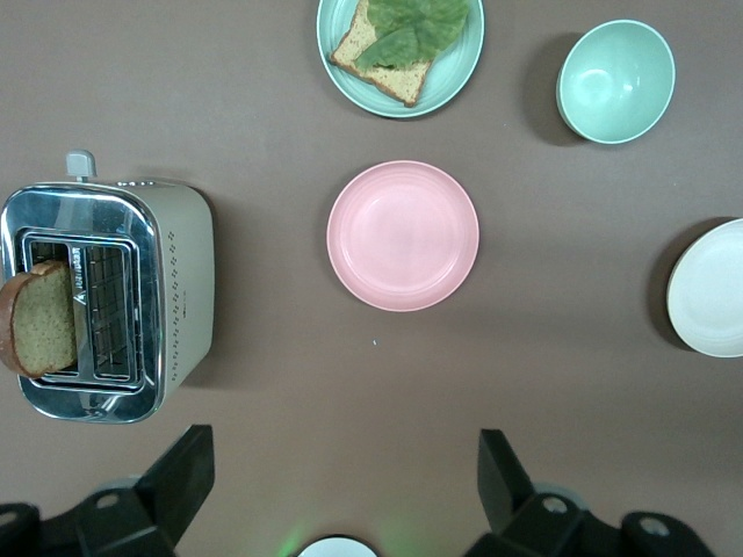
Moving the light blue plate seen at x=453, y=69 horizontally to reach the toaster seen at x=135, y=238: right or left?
left
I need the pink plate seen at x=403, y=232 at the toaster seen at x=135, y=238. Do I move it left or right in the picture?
left
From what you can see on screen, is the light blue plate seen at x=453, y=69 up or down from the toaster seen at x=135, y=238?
up
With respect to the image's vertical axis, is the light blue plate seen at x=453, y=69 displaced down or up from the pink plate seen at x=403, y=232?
up
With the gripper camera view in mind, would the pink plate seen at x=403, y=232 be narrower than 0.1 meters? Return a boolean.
false
